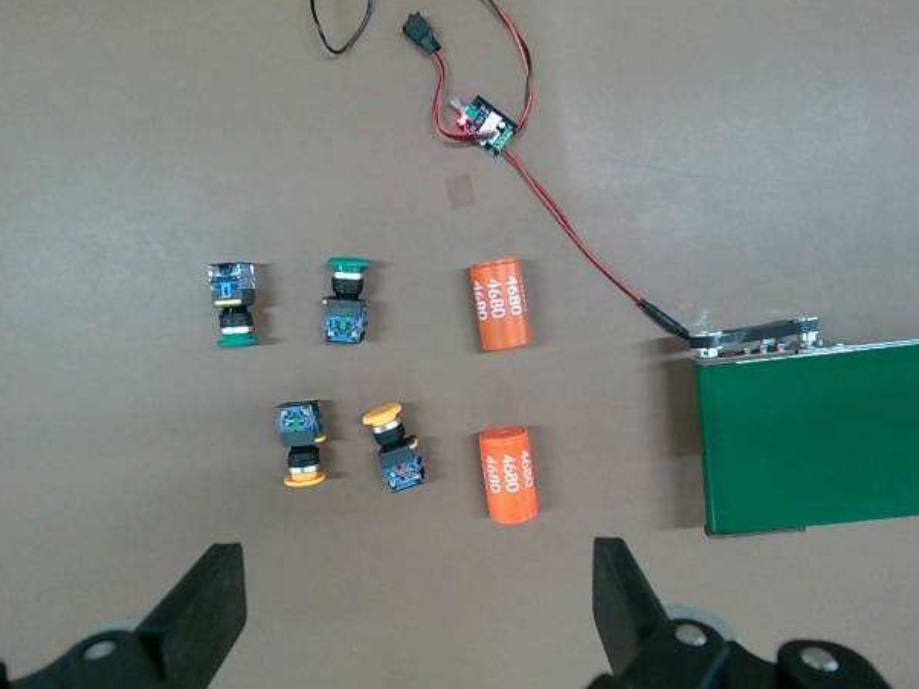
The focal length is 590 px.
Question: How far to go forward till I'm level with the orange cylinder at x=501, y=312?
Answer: 37.1 cm.

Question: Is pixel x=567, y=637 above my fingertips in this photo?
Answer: No.

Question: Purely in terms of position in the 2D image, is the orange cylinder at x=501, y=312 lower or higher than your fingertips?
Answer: Higher.

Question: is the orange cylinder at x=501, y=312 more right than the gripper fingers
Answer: Yes.

